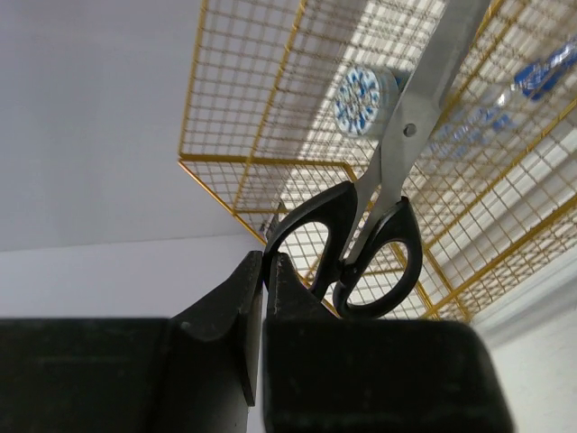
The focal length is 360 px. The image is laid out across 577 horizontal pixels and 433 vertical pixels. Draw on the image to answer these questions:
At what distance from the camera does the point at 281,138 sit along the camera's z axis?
60.0cm

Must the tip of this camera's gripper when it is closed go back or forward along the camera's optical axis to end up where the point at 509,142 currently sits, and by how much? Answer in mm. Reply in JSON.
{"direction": "forward", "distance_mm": 138}

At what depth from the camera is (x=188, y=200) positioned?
0.647 m

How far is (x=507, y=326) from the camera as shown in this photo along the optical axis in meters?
0.298

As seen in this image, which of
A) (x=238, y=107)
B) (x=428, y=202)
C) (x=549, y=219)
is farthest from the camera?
(x=238, y=107)

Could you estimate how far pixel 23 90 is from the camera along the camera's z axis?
414 mm

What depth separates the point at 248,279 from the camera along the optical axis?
0.109 metres

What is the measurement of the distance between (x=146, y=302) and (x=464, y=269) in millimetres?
504

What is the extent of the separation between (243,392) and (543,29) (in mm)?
328

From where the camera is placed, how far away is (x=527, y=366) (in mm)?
286

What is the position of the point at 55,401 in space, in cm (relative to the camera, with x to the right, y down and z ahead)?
(-1.9, 1.5, 2.9)

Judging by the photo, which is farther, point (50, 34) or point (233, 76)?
point (233, 76)

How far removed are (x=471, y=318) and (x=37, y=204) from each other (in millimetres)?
609

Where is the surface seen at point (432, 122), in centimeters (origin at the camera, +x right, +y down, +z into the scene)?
(5.0, -3.2, 11.6)

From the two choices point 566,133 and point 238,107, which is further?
point 238,107

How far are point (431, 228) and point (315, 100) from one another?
0.984ft

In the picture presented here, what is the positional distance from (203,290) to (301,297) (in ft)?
1.964

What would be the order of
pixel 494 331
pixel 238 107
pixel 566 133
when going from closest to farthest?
pixel 566 133 → pixel 494 331 → pixel 238 107

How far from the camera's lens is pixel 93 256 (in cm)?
63.6

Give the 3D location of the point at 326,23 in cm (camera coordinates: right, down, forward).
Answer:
(6.2, -27.0, 48.3)

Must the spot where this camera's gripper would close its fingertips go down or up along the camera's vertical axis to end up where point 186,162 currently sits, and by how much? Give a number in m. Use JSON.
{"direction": "up", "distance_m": 0.072}

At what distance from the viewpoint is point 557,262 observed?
26.3 cm

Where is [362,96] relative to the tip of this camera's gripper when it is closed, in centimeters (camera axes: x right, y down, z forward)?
(7.3, -12.0, 14.6)

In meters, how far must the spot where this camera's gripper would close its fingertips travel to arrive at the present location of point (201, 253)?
0.587

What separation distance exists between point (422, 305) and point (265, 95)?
36.1 cm

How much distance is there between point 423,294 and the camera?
350mm
